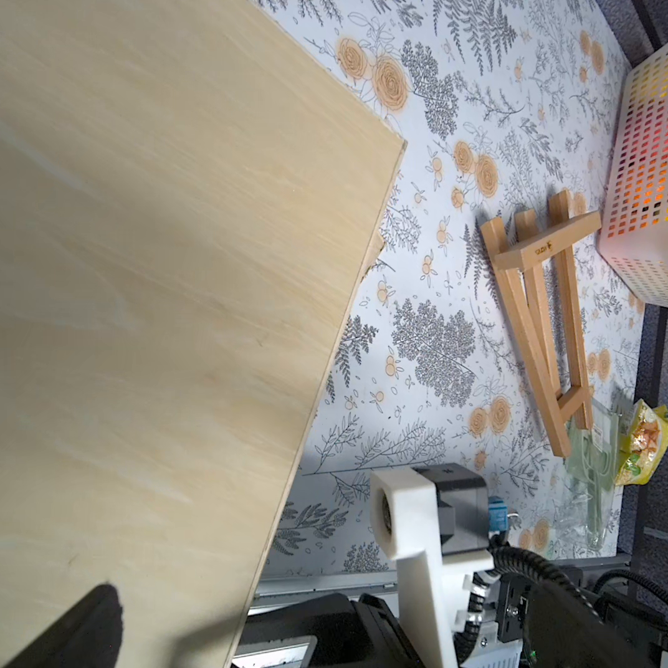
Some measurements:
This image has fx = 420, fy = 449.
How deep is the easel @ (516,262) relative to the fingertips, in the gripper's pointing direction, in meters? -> 0.336
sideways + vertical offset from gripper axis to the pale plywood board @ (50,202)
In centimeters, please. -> left: 9.5, then up: 6.8
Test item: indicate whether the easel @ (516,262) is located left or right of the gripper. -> right
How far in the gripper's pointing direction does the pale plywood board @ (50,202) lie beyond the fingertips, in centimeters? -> 9.3
